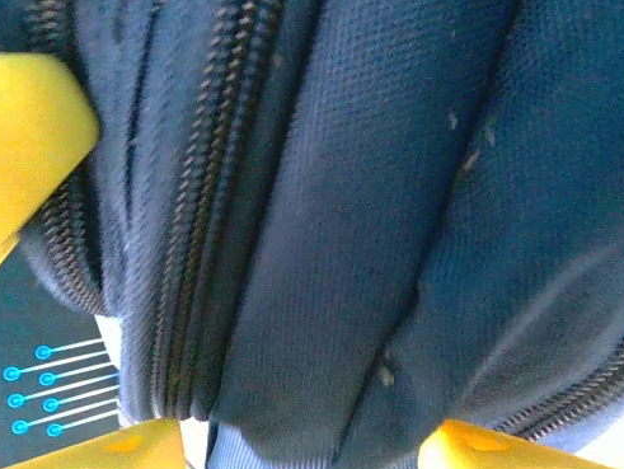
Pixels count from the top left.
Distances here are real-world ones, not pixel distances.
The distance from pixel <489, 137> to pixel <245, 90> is 1.4 in.
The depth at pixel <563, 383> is 3.4 in.
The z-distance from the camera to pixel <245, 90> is 2.8 in.
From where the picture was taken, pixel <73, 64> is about 3.2 in away.
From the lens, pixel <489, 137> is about 2.9 in away.
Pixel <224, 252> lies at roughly 3.3 in from the camera.
